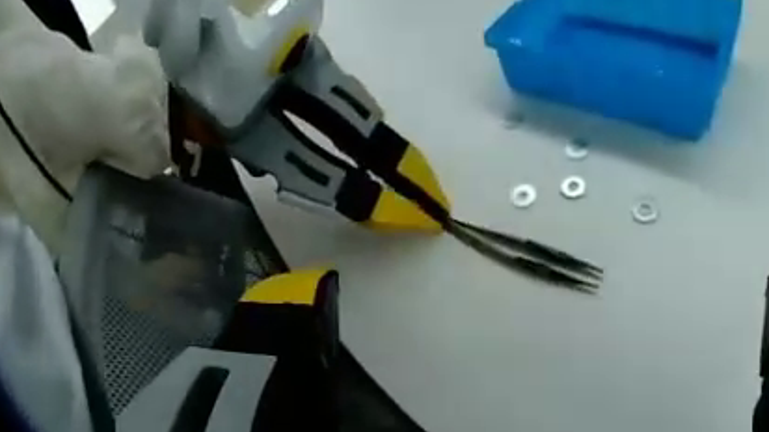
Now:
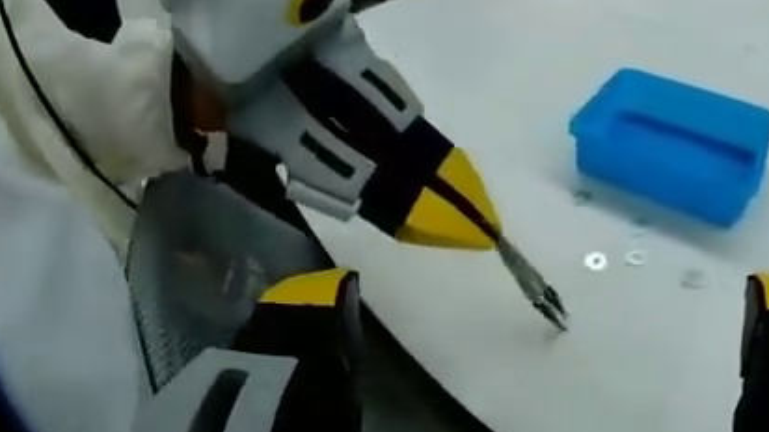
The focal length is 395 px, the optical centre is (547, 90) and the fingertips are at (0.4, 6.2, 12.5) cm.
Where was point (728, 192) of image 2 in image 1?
[692, 96]
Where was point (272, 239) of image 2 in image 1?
[209, 213]
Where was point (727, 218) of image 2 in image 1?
[692, 130]
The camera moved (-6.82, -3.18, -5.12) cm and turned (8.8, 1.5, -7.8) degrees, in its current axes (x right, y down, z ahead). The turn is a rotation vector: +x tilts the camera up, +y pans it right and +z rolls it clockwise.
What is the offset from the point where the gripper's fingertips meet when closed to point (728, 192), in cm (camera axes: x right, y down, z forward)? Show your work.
In image 1: (692, 96)
Lens distortion: too large to triangulate
Depth ≈ 27.2 cm
Right of the camera ≈ 13.9 cm
Down from the camera ≈ 7.8 cm
From the fingertips = (right, down, depth) - fingertips = (13.9, 7.8, 27.2) - (0.4, 6.2, 12.5) = (13.5, 1.6, 14.7) cm
Between the fingers? no
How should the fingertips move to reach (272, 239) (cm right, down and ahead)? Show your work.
In image 1: (209, 213)
Lens distortion: too large to triangulate
Depth ≈ 24.8 cm
Right of the camera ≈ -22.4 cm
Down from the camera ≈ 12.1 cm
From the fingertips = (right, down, depth) - fingertips = (-22.4, 12.1, 24.8) - (0.4, 6.2, 12.5) = (-22.8, 5.9, 12.3) cm
Between the fingers? no
